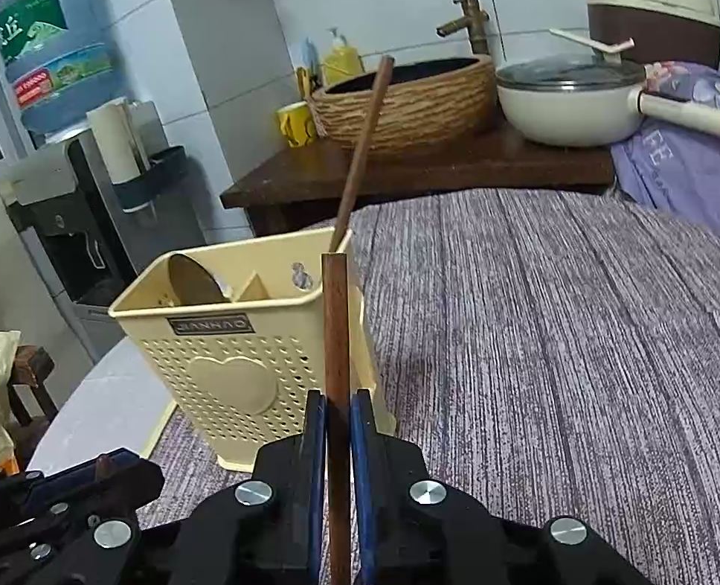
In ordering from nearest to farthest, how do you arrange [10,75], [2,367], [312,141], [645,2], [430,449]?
[430,449] → [2,367] → [645,2] → [10,75] → [312,141]

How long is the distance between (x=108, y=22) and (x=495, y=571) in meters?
1.233

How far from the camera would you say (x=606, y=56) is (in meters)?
0.641

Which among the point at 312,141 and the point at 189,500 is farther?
the point at 312,141

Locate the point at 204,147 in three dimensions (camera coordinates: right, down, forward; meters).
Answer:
(-0.361, -0.338, 0.988)

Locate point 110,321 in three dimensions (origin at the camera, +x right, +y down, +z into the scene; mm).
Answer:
(-636, 78, 1049)

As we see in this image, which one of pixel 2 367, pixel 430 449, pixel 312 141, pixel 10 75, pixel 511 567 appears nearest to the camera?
pixel 511 567

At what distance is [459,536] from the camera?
0.224 feet

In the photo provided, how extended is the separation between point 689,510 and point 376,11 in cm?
120.5

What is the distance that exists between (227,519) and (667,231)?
528 millimetres

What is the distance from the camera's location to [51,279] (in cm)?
104.2

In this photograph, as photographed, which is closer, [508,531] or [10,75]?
[508,531]

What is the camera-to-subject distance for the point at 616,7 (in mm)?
647

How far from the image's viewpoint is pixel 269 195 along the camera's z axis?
3.044 feet

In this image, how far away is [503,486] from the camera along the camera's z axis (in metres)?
0.259

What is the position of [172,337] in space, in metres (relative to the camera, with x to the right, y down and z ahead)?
(-0.105, 0.026, 0.243)

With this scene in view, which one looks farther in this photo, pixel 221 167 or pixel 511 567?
pixel 221 167

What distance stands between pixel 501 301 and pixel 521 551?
0.359 meters

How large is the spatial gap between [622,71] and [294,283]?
67.9 centimetres

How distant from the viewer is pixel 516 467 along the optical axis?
0.269 m

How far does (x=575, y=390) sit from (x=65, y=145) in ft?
3.119

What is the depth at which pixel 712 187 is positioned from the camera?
51.5cm

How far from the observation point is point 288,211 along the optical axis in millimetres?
976
